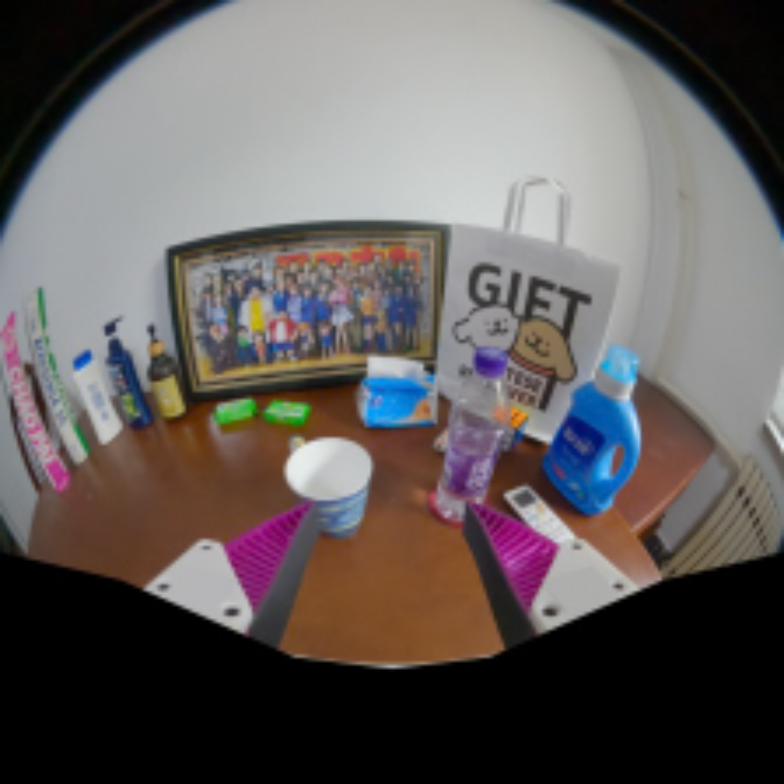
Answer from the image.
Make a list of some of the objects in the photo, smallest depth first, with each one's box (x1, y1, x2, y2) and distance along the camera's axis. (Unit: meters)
clear plastic bottle: [430, 346, 511, 525]; 0.283 m
blue detergent bottle: [542, 346, 640, 514]; 0.326 m
white blue paper cup: [284, 438, 374, 539]; 0.357 m
white remote control: [504, 486, 574, 542]; 0.389 m
white gift bag: [438, 178, 620, 444]; 0.417 m
amber pump bottle: [147, 326, 186, 420]; 0.465 m
small green packet: [214, 399, 259, 424]; 0.538 m
small green packet: [262, 399, 312, 427]; 0.539 m
blue tissue pack: [357, 374, 438, 427]; 0.547 m
framed group photo: [168, 220, 448, 399]; 0.560 m

